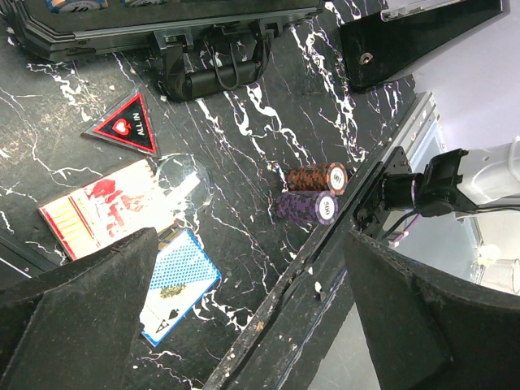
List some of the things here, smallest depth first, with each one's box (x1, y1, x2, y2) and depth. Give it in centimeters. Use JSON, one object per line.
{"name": "red playing card box", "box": [39, 160, 175, 260], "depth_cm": 25.2}
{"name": "black plastic case", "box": [0, 0, 325, 101], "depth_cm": 26.6}
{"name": "black triangular all-in button", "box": [84, 91, 160, 157], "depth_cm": 28.7}
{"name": "blue playing card box", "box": [140, 229, 220, 346], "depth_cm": 30.4}
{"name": "clear plastic disc", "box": [156, 154, 214, 219], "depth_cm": 32.9}
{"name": "purple poker chip stack", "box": [275, 191, 338, 225], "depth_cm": 37.1}
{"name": "orange poker chip stack", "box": [287, 162, 349, 196], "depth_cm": 37.7}

